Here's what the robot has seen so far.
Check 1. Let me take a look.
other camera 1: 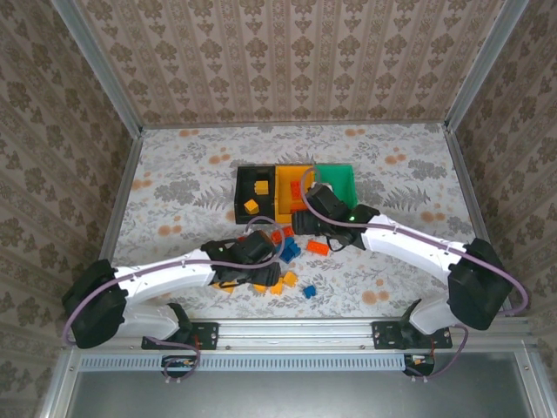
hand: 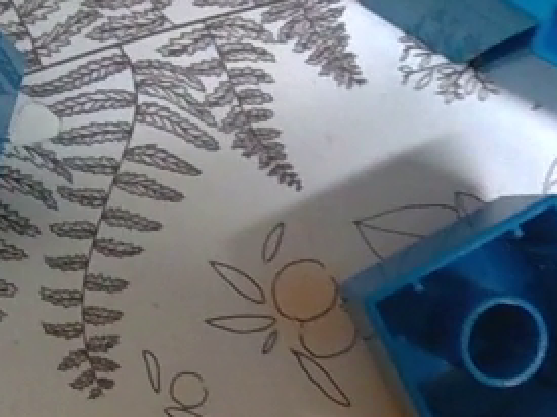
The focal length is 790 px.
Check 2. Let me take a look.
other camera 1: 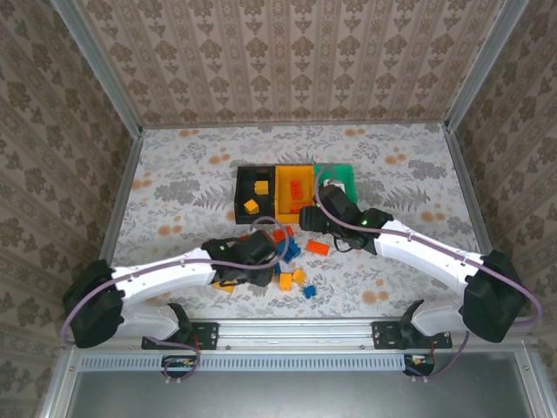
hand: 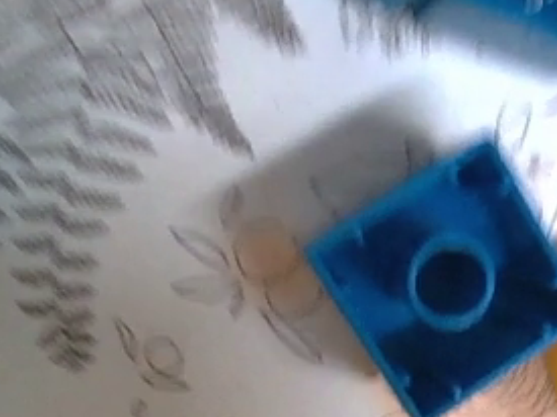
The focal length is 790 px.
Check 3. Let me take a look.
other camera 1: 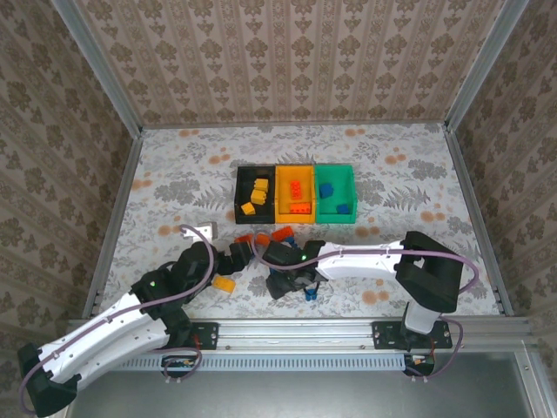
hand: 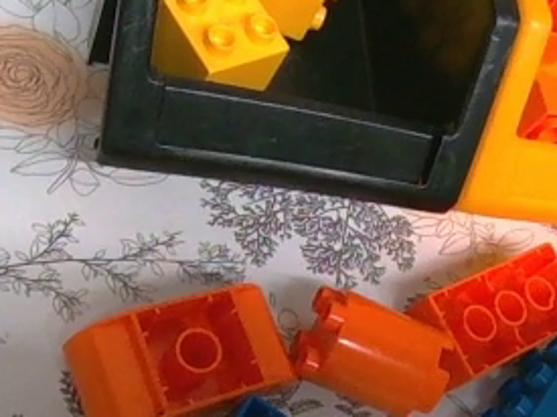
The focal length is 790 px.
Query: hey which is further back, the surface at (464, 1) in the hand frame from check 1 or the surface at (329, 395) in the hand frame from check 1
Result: My answer is the surface at (329, 395) in the hand frame from check 1.
